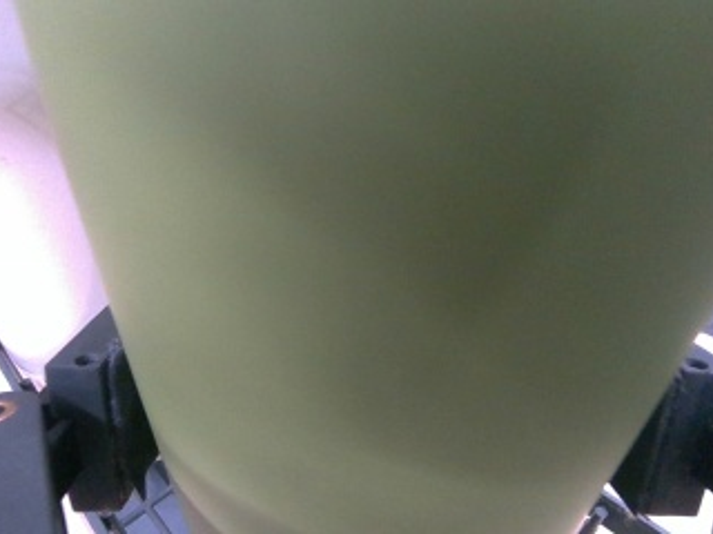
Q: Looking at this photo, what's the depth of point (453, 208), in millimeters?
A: Estimated at 40 mm.
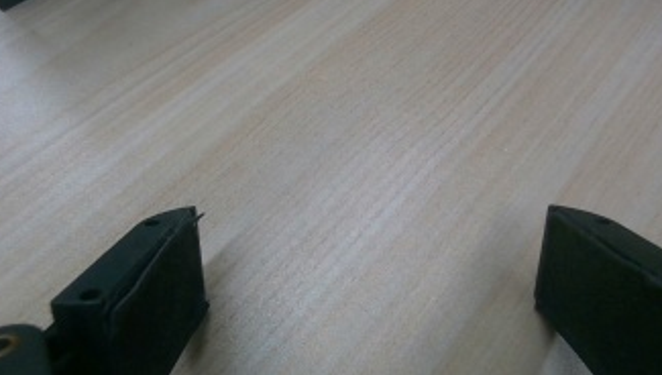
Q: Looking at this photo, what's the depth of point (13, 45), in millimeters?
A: Estimated at 147 mm.
